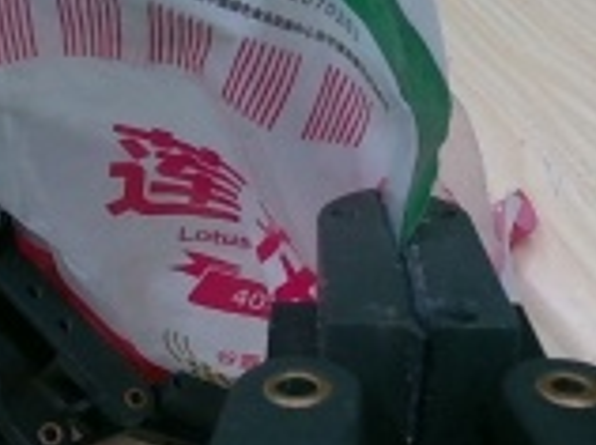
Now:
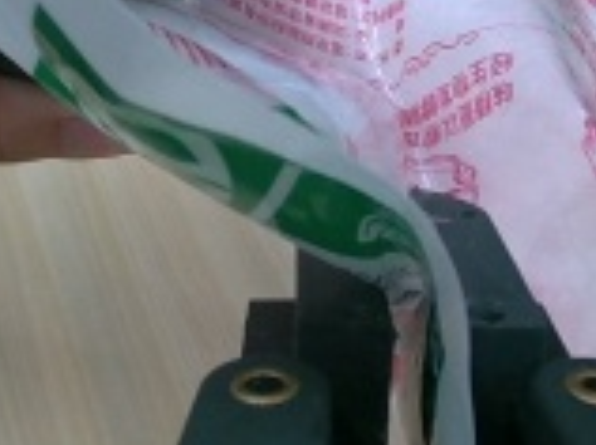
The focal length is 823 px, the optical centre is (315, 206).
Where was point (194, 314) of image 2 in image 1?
hidden
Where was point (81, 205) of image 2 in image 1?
hidden
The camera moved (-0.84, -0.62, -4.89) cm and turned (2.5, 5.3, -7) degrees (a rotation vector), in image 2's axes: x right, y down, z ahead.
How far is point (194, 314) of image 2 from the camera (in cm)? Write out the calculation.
Same point in image 1: hidden, so can't triangulate
Depth by eye ≈ 30.3 cm
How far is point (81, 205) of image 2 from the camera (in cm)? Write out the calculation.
Same point in image 1: hidden, so can't triangulate
Depth by eye ≈ 33.4 cm
